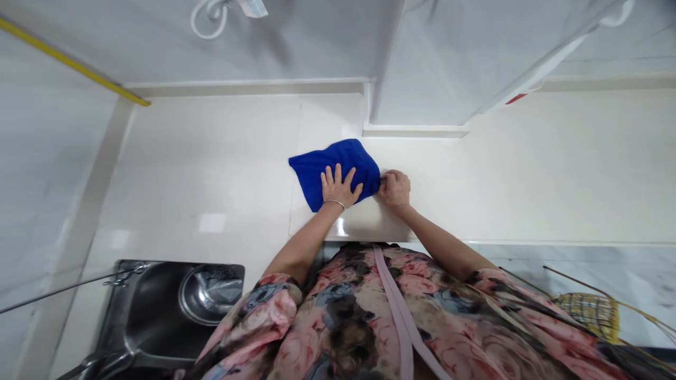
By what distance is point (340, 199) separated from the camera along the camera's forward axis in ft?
1.445

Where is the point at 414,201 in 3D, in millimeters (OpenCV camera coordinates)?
(280, 61, 682)

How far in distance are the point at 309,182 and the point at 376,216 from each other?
0.225 m

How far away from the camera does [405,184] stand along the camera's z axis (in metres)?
0.446

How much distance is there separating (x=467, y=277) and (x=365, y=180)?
332 millimetres

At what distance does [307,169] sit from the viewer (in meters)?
0.490

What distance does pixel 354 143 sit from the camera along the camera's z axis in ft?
1.658

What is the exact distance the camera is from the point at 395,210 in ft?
1.425

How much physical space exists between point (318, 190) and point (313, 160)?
0.382 ft

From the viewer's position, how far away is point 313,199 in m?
0.480

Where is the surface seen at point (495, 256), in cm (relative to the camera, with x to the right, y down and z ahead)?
(110.5, 63.6, 125.2)

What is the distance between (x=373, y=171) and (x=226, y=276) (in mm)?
726

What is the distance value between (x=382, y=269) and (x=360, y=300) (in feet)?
0.332

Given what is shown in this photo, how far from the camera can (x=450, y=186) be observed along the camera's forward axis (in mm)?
622

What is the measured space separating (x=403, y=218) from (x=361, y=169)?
0.205 meters

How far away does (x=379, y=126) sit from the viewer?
18.66 inches

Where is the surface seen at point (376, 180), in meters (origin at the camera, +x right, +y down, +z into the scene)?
(0.094, -0.036, 0.485)

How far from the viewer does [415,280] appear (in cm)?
24.0
